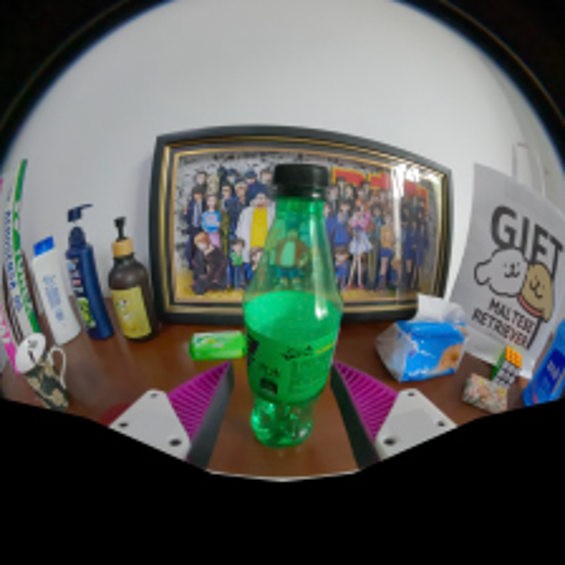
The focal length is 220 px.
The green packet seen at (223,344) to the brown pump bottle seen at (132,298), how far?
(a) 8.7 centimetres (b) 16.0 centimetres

(b) 16.0 centimetres

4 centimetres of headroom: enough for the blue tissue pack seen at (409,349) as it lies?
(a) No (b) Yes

(a) No

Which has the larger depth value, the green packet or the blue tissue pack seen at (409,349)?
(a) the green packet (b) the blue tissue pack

(a) the green packet

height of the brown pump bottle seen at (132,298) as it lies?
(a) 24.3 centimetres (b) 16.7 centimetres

(b) 16.7 centimetres

